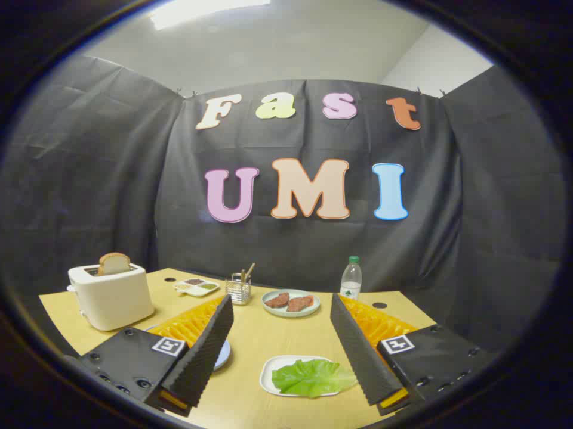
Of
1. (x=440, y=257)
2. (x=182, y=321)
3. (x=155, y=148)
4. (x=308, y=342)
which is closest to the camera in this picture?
(x=182, y=321)

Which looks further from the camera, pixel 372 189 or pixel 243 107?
pixel 243 107

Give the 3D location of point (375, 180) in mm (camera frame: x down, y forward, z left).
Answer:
(-193, 878, -435)

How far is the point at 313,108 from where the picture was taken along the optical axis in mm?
973

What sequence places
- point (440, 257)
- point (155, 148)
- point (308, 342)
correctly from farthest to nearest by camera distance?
point (155, 148), point (440, 257), point (308, 342)

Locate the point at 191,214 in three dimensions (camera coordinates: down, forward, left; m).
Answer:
(-0.002, 1.004, 0.527)

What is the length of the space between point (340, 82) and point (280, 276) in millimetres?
1395

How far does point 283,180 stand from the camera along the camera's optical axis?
3.111 feet

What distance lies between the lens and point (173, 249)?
98.7 cm

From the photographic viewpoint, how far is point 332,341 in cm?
37.5

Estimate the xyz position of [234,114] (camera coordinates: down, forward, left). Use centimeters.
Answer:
(-72.4, 104.5, 32.1)

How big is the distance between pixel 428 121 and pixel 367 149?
52.9 cm

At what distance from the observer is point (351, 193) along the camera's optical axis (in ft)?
2.926

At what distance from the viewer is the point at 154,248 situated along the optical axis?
97.5cm

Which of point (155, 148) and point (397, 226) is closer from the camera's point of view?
point (397, 226)

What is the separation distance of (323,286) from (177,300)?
0.646 metres

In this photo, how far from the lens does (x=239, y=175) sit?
0.992 m

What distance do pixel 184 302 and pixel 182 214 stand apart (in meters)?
0.612

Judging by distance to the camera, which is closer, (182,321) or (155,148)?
(182,321)

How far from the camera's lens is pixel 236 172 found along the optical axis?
0.998 meters

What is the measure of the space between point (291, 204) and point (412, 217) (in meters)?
0.602

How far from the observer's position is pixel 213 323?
9.1 cm

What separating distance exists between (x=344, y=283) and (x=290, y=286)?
0.417 metres
